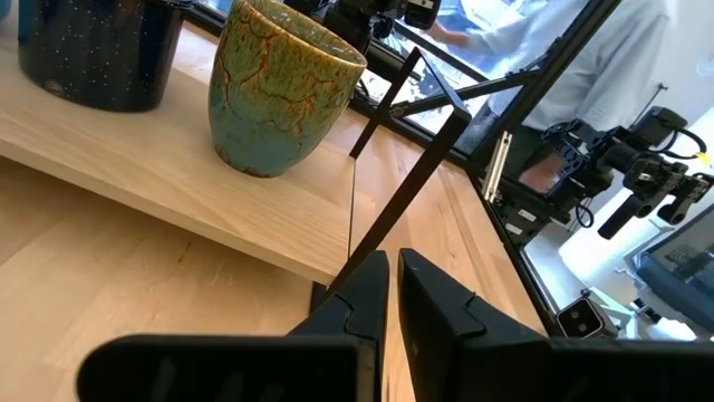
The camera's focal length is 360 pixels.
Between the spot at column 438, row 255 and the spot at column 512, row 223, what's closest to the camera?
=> The spot at column 438, row 255
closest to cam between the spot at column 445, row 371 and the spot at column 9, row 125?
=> The spot at column 445, row 371
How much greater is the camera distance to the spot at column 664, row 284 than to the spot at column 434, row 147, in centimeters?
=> About 217.3 centimetres
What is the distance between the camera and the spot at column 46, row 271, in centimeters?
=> About 19.6 centimetres
